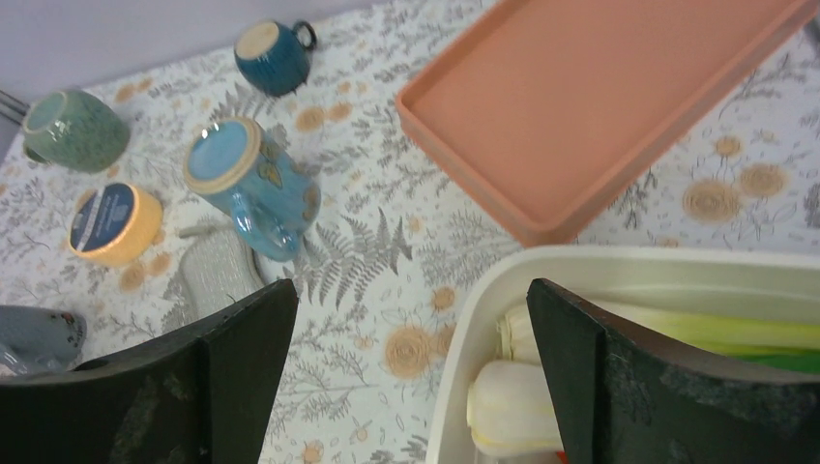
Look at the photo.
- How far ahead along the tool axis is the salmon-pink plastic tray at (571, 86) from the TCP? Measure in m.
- 0.291 meters
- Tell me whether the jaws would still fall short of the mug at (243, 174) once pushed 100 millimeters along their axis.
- yes
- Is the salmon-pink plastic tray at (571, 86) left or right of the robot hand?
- right
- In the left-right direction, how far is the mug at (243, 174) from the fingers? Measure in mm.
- left by 145 millimeters
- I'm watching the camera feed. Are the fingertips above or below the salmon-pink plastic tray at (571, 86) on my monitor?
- below
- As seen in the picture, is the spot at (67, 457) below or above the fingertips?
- below
